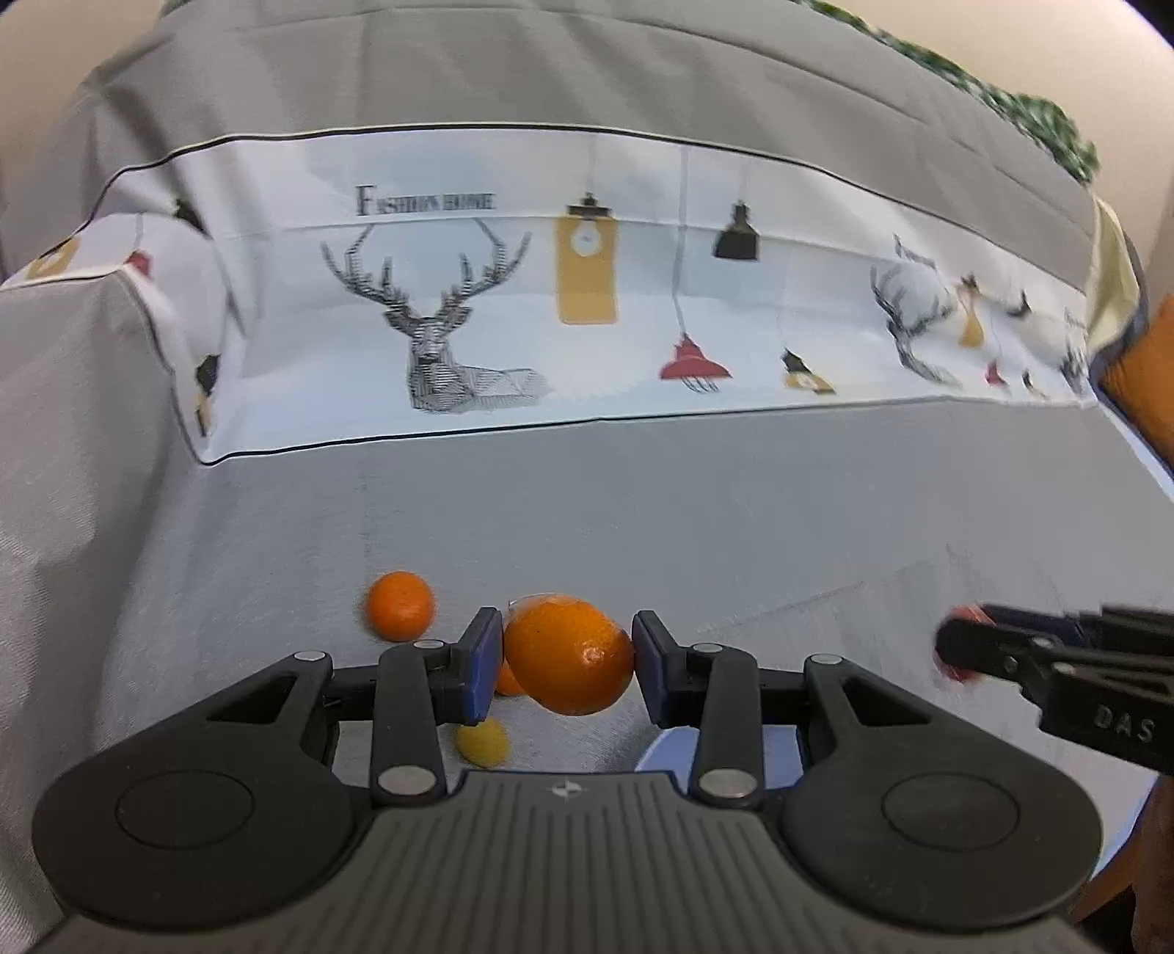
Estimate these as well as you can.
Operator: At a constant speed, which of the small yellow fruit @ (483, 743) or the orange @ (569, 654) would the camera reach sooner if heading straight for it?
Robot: the orange
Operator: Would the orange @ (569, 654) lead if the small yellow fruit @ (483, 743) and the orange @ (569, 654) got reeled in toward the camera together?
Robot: yes
